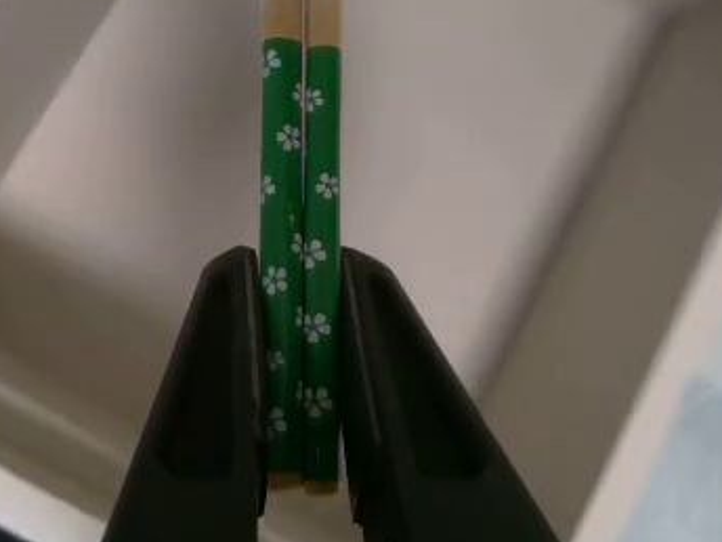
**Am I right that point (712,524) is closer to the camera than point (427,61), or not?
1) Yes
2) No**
2) No

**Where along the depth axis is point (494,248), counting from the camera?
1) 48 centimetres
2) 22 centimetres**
1) 48 centimetres

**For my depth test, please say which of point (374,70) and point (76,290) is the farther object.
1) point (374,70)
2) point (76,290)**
1) point (374,70)

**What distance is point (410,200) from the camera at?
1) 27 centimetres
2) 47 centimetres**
2) 47 centimetres

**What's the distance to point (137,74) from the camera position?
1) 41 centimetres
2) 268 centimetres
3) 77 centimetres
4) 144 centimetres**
1) 41 centimetres

